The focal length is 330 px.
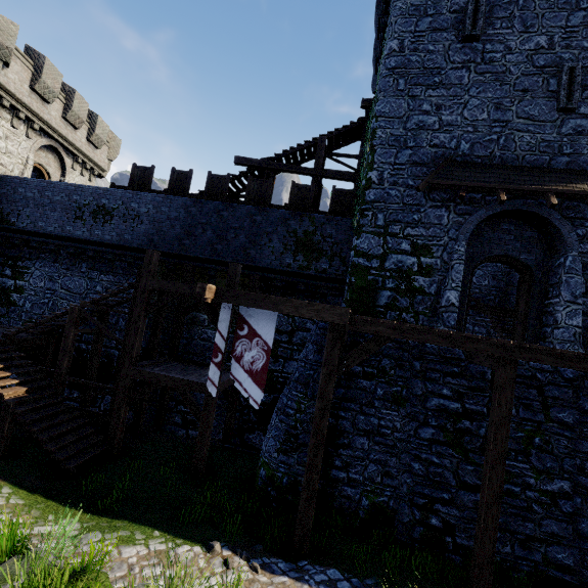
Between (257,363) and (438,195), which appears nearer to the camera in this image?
(257,363)

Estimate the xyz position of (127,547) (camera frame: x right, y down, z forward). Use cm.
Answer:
(-358, 543, 705)

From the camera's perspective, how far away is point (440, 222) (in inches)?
429

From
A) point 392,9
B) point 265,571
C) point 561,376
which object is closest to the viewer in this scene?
point 265,571

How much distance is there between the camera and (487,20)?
36.7 ft

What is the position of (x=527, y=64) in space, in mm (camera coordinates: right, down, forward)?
(7680, -7563, 10817)

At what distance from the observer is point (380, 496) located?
31.0 feet

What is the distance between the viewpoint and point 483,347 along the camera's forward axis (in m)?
7.71

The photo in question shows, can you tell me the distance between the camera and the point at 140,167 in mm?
15936

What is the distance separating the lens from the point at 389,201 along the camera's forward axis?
11.3 meters

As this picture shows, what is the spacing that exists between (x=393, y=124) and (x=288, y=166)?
18.0ft

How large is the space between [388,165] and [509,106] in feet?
13.8

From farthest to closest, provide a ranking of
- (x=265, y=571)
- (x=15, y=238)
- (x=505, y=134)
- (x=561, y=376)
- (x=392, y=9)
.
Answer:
(x=15, y=238)
(x=392, y=9)
(x=505, y=134)
(x=561, y=376)
(x=265, y=571)

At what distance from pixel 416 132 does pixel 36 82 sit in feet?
61.7

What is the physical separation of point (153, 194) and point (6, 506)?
38.8 ft

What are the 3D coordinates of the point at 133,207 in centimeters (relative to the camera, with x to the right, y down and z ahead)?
(-735, -399, 1475)

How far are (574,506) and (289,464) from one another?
7.52 m

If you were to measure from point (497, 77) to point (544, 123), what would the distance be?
2195 millimetres

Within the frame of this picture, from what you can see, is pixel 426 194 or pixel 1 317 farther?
pixel 1 317

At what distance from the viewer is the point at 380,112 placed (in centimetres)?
1168

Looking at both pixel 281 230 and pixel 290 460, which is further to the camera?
pixel 281 230

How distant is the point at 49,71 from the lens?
16.7 meters

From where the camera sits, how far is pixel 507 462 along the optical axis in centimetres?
923
